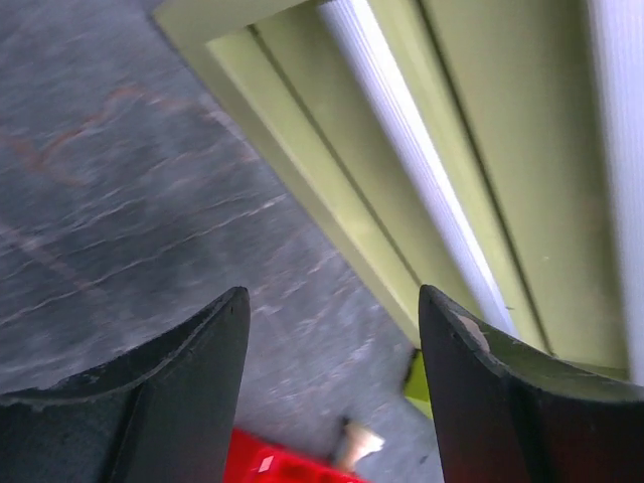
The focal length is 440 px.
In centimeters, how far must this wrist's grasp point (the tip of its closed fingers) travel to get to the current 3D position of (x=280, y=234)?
5.5

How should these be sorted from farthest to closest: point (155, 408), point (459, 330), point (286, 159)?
point (286, 159) → point (459, 330) → point (155, 408)

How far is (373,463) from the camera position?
25.9 cm

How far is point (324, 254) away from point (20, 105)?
136mm

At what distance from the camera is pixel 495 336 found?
0.322 feet

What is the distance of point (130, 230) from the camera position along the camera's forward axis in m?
0.14

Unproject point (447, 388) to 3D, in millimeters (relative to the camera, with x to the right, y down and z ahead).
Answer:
(32, 37, 109)

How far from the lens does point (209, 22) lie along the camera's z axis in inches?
5.96

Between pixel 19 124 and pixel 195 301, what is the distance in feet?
0.25

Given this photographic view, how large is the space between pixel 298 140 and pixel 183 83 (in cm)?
5.0

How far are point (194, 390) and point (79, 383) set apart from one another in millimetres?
24

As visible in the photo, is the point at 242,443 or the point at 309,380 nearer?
the point at 242,443

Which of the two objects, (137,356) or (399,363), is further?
(399,363)

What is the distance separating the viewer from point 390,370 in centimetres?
27.1

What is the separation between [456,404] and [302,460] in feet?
0.32

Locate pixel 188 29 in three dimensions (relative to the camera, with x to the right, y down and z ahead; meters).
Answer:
(-0.046, -0.073, 0.152)

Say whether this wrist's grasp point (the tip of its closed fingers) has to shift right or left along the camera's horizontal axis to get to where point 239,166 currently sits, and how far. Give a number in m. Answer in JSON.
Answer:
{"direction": "left", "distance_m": 0.036}

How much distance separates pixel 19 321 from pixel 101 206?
0.127 feet

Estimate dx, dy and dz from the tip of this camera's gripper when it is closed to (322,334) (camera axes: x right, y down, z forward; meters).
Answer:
(-0.003, 0.028, 0.070)

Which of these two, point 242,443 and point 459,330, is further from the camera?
point 242,443

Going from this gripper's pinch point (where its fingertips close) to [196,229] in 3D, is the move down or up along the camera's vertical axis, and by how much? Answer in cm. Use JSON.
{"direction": "up", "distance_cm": 2.3}

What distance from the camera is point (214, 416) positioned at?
0.11 metres

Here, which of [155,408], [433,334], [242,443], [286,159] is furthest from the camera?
[286,159]

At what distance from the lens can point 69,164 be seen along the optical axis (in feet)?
0.42

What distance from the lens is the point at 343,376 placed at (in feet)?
0.76

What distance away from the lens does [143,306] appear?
0.15 metres

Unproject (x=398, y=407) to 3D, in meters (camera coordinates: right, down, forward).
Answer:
(0.050, 0.108, 0.280)
